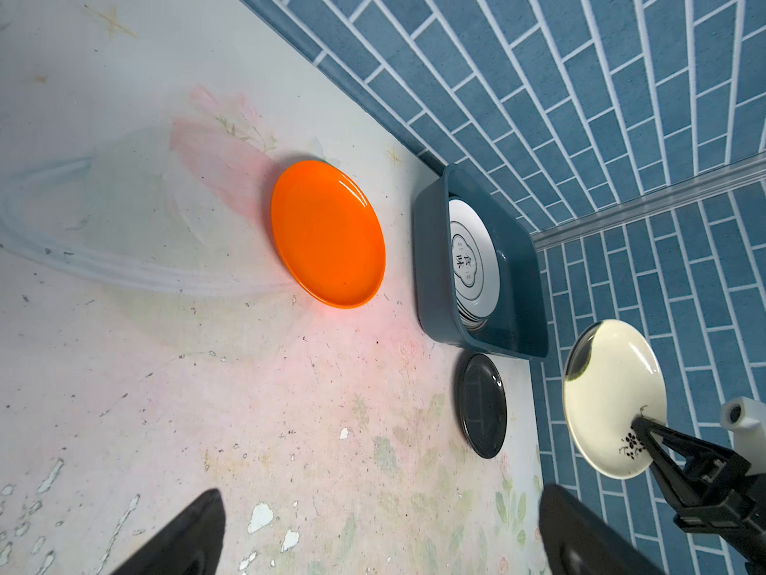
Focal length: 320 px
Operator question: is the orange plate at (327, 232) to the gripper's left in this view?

yes

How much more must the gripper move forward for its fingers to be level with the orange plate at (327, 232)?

About 296 millimeters along the axis.

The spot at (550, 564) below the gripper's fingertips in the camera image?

Yes.

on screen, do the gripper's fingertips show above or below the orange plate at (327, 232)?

In the image, the gripper's fingertips are below the orange plate at (327, 232).

